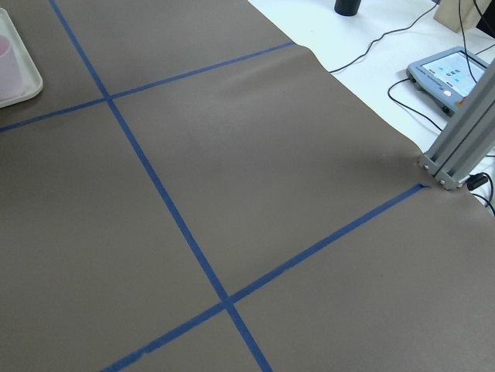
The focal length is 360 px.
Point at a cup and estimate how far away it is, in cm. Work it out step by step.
Position in the image: (11, 77)
Endpoints: (11, 45), (11, 98)
Span in the image = 98 - 45 = 53 px
True span ≈ 8.2 cm
Depth = focal length × true span / span in the image = 360 × 8.2 / 53 = 55.7 cm
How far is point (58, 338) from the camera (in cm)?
37.7
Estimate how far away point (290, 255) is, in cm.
45.9
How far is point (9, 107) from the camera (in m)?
0.573
